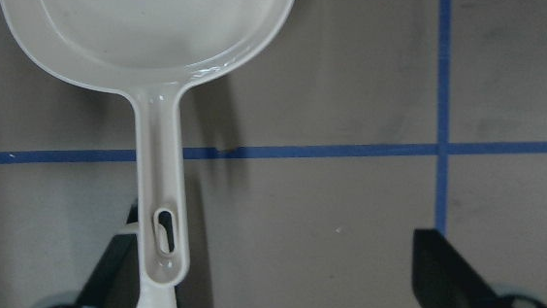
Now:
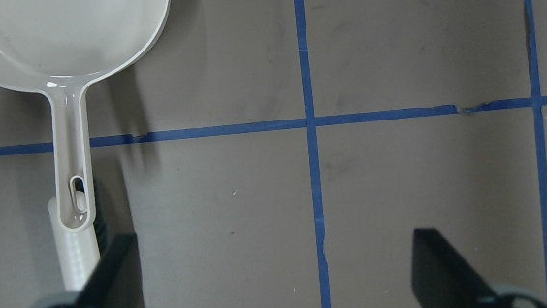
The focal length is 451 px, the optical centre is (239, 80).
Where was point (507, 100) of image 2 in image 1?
out of view
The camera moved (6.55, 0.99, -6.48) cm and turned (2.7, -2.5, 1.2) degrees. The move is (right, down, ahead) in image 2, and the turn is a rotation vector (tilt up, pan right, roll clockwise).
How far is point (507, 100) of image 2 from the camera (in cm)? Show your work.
Same point in image 1: out of view, so can't triangulate
Depth ~ 46.8 cm
